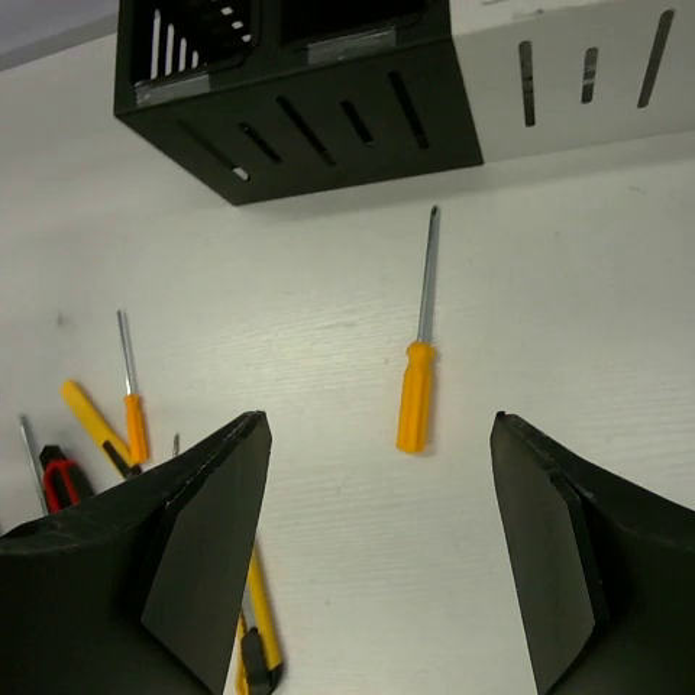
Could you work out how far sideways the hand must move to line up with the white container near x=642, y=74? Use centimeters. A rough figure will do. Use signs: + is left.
-14
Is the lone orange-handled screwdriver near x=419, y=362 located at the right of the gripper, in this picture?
yes
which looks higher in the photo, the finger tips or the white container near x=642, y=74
the white container near x=642, y=74
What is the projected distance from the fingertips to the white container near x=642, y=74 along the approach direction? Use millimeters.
216
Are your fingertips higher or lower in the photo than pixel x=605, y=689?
higher
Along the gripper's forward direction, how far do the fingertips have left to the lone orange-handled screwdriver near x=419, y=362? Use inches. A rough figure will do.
6
